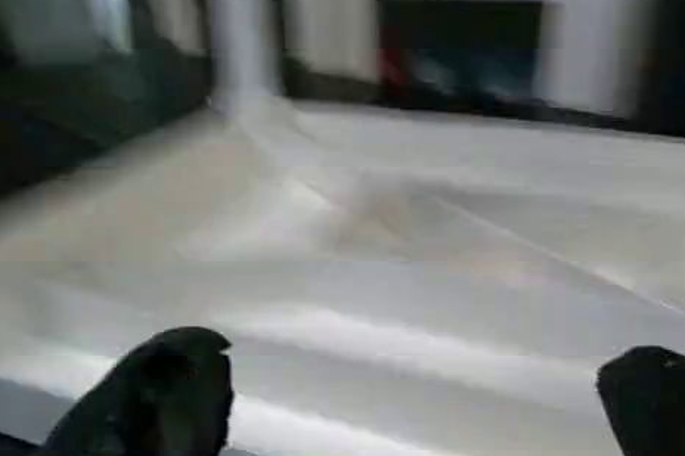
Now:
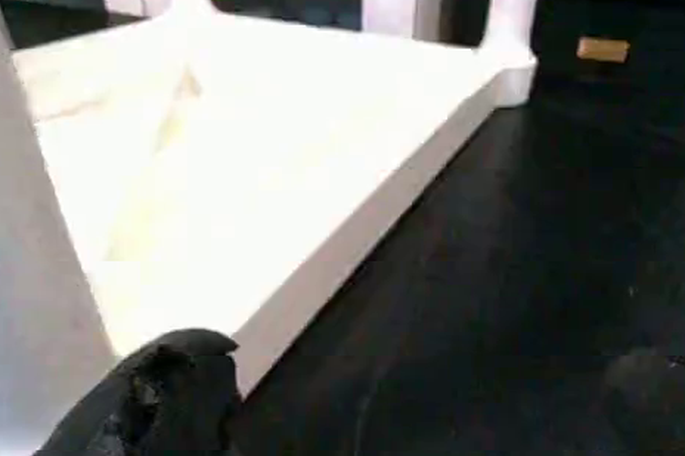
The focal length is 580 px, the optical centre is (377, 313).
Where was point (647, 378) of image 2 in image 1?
on the gripper
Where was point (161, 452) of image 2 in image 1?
on the gripper
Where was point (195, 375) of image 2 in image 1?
on the gripper
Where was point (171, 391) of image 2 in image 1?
on the gripper
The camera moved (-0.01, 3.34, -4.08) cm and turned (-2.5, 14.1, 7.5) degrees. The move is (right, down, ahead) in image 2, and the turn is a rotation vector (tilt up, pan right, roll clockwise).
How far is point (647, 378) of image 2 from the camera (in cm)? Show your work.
Same point in image 1: it moves with the camera, so can't triangulate
Depth ≈ 8.3 cm
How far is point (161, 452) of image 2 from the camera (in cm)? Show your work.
Same point in image 1: it moves with the camera, so can't triangulate
Depth ≈ 6.9 cm
